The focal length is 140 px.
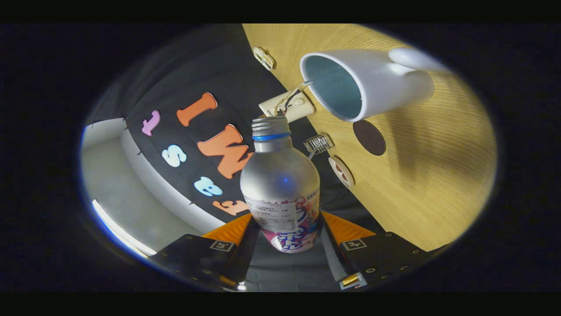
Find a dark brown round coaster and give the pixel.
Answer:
(369,137)

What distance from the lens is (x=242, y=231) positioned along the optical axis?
103mm

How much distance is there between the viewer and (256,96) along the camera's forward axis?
71.1 centimetres

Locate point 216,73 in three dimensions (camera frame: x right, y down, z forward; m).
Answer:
(-0.387, -0.596, 0.600)

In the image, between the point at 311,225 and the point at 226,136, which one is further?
the point at 226,136

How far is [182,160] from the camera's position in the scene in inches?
33.69

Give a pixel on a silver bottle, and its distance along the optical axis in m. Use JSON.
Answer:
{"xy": [281, 175], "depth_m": 0.095}

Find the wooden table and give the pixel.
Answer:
(438, 175)

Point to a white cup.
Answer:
[373,84]

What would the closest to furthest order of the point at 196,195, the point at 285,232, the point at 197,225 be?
the point at 285,232 < the point at 196,195 < the point at 197,225

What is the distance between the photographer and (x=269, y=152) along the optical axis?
101mm

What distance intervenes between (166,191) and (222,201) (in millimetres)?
843

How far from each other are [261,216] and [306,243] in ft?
0.20

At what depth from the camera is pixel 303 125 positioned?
31.68 inches

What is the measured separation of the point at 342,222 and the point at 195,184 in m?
1.16

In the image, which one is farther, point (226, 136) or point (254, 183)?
point (226, 136)

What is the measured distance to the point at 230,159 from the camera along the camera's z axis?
90.4 centimetres

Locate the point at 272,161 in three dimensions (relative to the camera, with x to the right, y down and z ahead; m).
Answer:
(-0.007, -0.002, 0.098)

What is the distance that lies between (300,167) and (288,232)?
0.211 feet

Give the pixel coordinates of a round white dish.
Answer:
(341,172)

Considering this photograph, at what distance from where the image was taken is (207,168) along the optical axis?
916 millimetres

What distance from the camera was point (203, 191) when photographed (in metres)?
1.03

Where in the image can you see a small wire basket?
[319, 143]
